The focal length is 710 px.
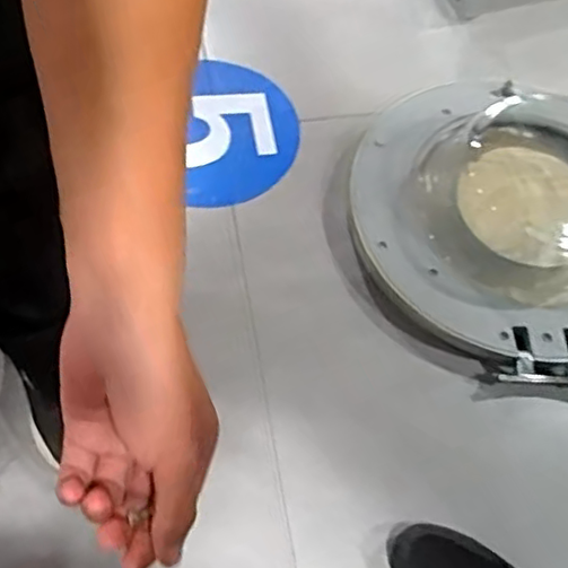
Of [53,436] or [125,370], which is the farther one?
[53,436]

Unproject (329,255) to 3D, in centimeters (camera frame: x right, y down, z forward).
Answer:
(5.9, -4.0, 100.6)

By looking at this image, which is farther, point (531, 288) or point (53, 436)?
point (531, 288)

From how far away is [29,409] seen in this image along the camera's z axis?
837 millimetres

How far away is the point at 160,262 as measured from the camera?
29.9 centimetres

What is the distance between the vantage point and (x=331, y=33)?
1.264 meters

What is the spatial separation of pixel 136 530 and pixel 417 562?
1.664ft

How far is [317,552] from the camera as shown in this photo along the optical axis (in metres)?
0.825

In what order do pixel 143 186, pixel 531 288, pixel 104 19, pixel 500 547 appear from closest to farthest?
pixel 104 19, pixel 143 186, pixel 500 547, pixel 531 288

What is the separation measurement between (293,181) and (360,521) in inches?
18.81

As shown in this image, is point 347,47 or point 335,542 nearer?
point 335,542

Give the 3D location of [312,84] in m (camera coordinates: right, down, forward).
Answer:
(0.046, -0.351, 1.247)

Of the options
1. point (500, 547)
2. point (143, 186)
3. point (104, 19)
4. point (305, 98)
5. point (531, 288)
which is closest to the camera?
point (104, 19)

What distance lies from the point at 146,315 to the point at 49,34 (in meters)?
0.122

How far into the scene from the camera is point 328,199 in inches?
40.77

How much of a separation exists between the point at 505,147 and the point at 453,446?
417 millimetres

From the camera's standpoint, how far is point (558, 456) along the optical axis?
879 millimetres

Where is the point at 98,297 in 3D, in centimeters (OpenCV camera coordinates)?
(-8.0, 0.6, 29.8)

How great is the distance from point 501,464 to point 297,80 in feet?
2.382

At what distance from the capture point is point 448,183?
0.991 metres

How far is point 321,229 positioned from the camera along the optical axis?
102.0cm

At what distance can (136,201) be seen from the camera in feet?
0.941

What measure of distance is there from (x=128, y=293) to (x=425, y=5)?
1.071 metres
